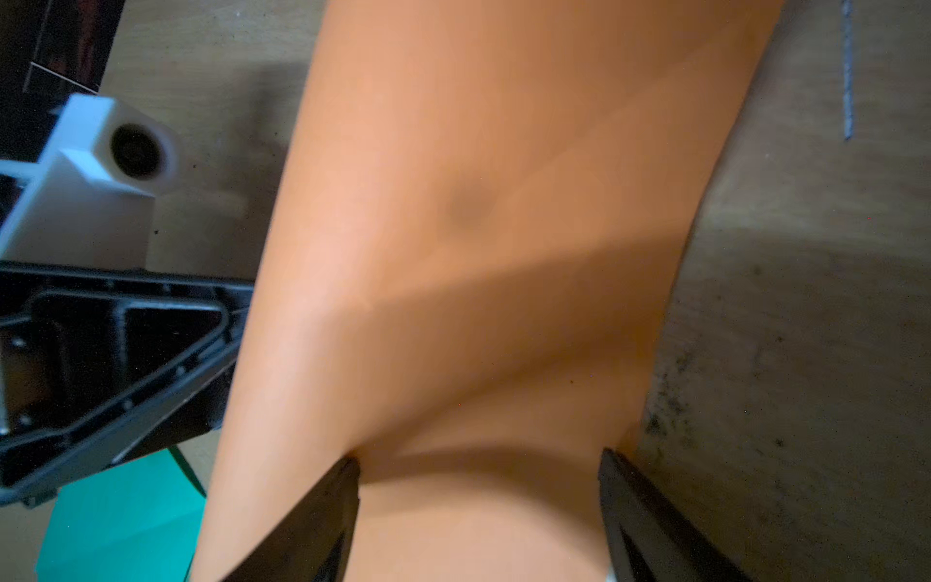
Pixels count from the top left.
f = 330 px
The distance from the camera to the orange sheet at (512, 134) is 8.2 centimeters.
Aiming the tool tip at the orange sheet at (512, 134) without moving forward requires 0.9 centimeters to the right and 8.4 centimeters up.
